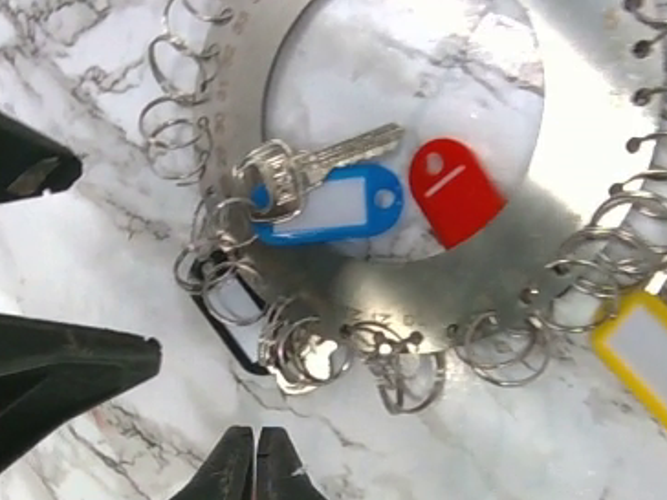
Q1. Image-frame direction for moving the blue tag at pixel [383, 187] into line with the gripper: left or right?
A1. Left.

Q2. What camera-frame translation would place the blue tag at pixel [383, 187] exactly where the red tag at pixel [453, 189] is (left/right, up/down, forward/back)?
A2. Right: 0.7 inches, down: 0.1 inches and back: 0.5 inches.

